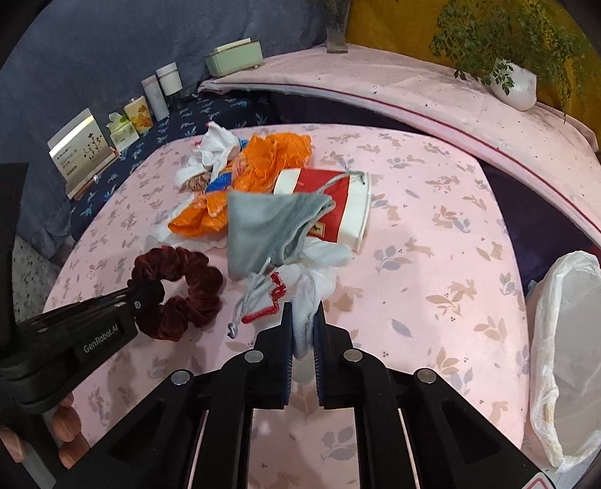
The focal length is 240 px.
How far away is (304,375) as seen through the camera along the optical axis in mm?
151

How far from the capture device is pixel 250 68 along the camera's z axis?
0.695 m

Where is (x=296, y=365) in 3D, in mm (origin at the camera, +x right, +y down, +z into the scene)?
(-3, 87, 156)

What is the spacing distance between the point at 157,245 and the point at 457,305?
0.284 m

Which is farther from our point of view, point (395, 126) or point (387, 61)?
point (387, 61)

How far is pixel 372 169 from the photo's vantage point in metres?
0.280

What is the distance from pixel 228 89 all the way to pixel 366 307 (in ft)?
2.617

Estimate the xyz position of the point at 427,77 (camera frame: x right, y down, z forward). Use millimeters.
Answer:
(347, -464, 468)

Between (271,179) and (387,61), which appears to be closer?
(271,179)

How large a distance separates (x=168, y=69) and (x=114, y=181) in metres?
0.499

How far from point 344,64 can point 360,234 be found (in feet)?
2.233

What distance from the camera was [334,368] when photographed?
0.074m

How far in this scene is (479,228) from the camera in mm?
202

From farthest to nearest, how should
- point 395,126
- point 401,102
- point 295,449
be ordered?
point 395,126 → point 401,102 → point 295,449

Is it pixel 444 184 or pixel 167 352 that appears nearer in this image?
pixel 167 352

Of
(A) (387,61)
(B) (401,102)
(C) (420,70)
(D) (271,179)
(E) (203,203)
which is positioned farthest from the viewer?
(A) (387,61)

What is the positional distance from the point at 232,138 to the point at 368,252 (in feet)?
0.725

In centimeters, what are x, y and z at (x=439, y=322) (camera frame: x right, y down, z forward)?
(10.9, 6.0, 15.7)

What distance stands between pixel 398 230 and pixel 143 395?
0.288m

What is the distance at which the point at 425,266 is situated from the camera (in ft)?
0.621

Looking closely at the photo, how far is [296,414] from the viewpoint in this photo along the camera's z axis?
0.440ft

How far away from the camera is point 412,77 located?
0.457 m

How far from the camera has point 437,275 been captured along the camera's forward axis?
182 mm
